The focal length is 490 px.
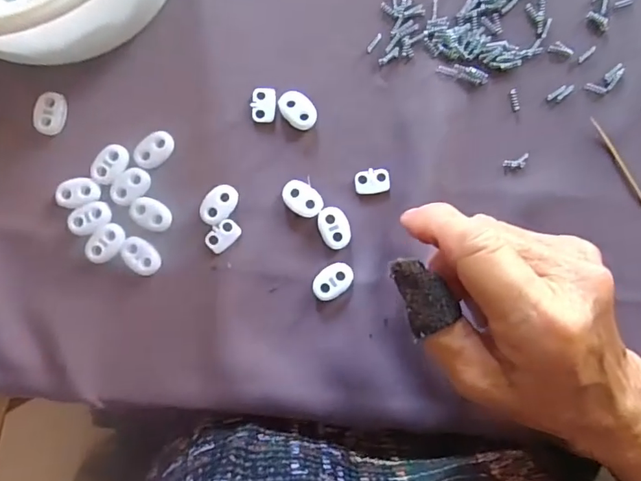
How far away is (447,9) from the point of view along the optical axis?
0.265 metres

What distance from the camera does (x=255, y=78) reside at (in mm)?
267

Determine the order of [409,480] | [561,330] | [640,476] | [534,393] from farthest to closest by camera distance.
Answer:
[409,480]
[640,476]
[534,393]
[561,330]

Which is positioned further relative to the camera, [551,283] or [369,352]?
[369,352]

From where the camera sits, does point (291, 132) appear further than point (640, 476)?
Yes

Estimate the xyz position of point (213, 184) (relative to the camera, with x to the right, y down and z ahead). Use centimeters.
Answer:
(-5.7, -3.1, 26.6)

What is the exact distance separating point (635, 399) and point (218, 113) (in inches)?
9.41

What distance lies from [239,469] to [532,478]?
0.143 m

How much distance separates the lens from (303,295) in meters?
0.268

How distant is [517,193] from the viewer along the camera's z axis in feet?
0.873

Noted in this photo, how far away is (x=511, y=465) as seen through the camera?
0.249m

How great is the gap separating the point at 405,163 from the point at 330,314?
0.299ft

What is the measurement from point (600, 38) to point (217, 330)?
267 mm

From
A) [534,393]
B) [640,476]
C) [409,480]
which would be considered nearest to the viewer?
[534,393]

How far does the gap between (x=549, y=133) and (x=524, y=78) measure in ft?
0.111

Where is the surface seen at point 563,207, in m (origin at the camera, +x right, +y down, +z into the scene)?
(0.134, -0.018, 0.265)

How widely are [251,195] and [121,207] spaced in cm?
6.9

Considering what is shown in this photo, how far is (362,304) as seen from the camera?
265 mm

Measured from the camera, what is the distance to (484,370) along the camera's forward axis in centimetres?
19.2

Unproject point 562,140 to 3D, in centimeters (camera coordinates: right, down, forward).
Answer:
(13.4, -5.5, 26.4)

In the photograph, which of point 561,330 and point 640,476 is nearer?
point 561,330

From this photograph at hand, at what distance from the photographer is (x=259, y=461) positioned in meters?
0.245

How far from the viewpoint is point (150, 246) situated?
0.265m
